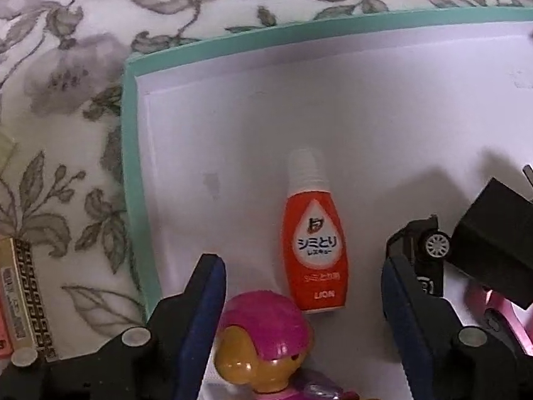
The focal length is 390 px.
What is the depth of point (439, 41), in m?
0.232
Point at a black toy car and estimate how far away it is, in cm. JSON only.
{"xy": [419, 243], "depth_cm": 15.7}
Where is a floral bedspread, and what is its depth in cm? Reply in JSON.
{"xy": [17, 18], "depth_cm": 21.6}
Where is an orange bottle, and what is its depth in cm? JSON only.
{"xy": [314, 254], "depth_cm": 16.2}
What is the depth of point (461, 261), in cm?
16.2
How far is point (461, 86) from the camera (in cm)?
22.4
